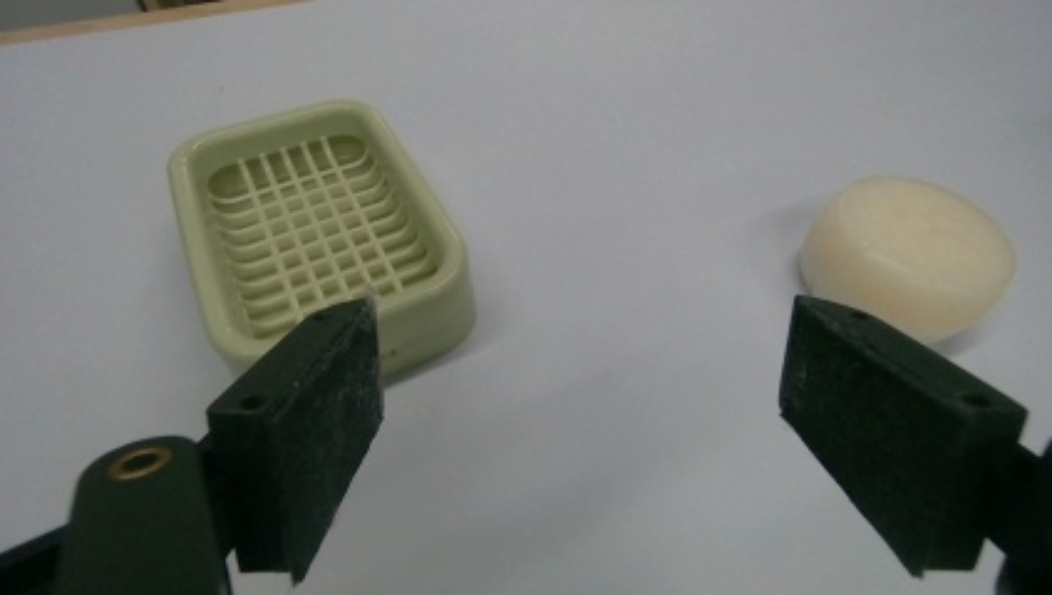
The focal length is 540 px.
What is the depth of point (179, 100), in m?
0.28
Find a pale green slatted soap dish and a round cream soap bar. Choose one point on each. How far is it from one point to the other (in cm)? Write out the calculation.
Pale green slatted soap dish: pixel (316, 226), depth ~ 20.9 cm
Round cream soap bar: pixel (906, 254), depth ~ 18.8 cm
Offset in the image plane ~ 21.5 cm
Depth offset = 20.9 - 18.8 = 2.1 cm
Straight-line distance = sqrt(offset in the image plane**2 + depth offset**2) = sqrt(21.5**2 + 2.1**2) = 21.6 cm
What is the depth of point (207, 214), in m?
0.20
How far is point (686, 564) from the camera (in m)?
0.15
